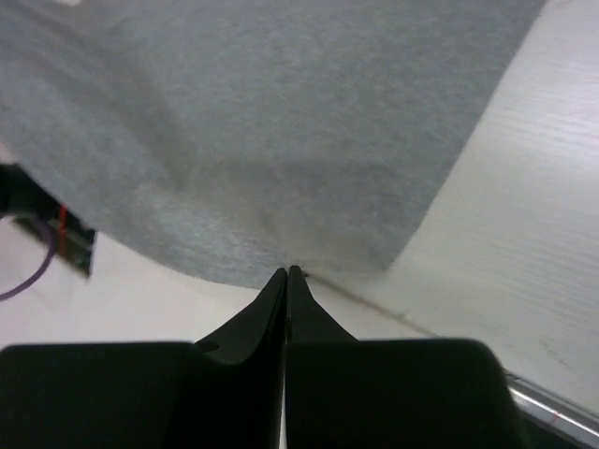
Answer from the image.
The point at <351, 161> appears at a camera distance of 25.9 centimeters.
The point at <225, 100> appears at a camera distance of 30.3 centimeters.
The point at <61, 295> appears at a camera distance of 46.2 centimeters.
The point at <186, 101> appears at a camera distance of 31.9 centimeters.
